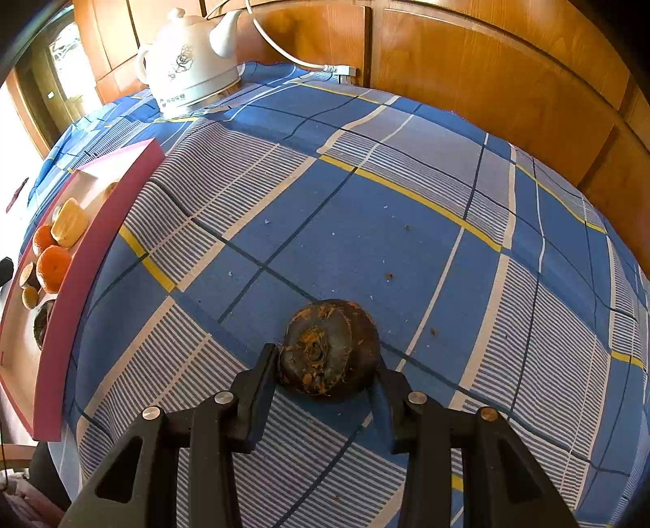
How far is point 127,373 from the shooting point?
0.113 meters

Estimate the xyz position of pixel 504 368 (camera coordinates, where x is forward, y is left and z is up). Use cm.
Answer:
(11.3, -11.1, -5.1)

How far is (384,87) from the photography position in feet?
0.969

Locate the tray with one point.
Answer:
(81, 276)

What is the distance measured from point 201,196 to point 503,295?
237 millimetres

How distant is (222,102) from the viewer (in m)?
0.278

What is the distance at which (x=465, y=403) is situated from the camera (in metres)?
0.108

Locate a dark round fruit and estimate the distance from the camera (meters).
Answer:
[329,349], 0.095 meters

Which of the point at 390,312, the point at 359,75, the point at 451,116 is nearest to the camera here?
the point at 390,312

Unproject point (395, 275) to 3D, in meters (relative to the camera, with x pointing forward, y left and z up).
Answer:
(0.145, -0.045, 0.005)

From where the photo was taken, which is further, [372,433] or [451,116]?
[451,116]

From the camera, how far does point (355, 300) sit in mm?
138

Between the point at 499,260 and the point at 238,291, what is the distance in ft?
0.588

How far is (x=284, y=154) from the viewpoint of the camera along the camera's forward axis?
197 mm

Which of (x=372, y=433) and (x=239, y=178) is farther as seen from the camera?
(x=239, y=178)

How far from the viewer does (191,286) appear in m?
0.141

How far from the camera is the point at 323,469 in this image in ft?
0.315

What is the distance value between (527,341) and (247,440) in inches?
6.66

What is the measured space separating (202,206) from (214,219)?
22mm
